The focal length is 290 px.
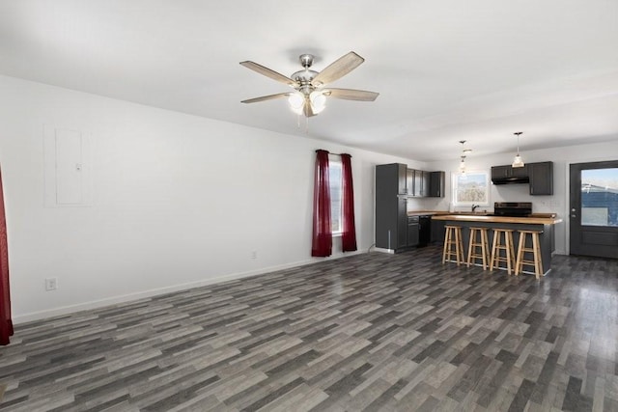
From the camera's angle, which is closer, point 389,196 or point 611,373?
point 611,373

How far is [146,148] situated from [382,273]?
4.17 meters

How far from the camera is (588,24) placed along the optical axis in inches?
81.4

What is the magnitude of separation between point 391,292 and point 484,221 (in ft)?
9.06

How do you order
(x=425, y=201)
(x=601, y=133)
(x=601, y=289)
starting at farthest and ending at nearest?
(x=425, y=201), (x=601, y=133), (x=601, y=289)

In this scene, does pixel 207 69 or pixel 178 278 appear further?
pixel 178 278

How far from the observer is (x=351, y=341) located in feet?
8.63

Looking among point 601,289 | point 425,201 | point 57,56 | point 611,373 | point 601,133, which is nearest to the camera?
point 611,373

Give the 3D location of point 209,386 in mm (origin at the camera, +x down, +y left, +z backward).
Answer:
(1270, 703, -2006)

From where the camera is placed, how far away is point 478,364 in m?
2.24

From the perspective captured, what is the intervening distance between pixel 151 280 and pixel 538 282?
579cm

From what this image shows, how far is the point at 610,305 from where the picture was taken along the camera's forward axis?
11.3 ft

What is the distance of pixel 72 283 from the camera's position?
10.9ft

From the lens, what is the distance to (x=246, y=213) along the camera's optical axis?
485 centimetres

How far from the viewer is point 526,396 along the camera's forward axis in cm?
188

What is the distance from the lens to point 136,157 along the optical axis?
147 inches

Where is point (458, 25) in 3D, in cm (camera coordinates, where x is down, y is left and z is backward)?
(-133, -110, -210)

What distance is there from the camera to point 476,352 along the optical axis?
2.41 metres

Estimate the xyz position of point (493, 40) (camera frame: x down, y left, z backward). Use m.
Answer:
(-1.32, -1.47, -2.27)

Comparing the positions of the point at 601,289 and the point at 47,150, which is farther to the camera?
the point at 601,289

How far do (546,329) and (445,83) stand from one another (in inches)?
107

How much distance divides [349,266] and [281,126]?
9.51ft

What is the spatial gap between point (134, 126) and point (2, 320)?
242 cm
